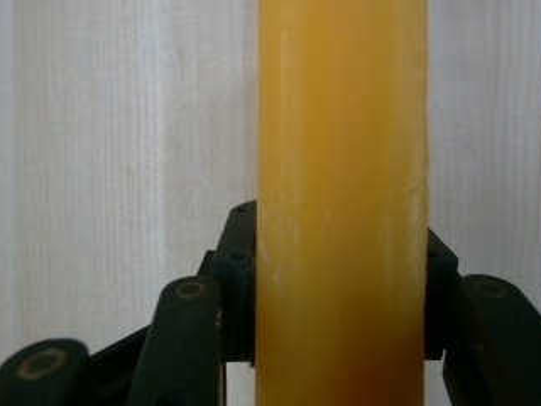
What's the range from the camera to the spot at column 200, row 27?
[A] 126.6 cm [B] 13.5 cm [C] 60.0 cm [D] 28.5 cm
B
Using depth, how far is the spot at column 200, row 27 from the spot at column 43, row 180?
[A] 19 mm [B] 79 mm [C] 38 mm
B
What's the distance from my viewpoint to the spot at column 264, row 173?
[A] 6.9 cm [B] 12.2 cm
A
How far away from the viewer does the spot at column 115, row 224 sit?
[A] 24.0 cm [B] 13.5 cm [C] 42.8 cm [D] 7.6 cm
B
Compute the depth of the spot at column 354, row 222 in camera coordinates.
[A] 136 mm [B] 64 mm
B
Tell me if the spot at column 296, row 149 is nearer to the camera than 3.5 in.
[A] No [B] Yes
B
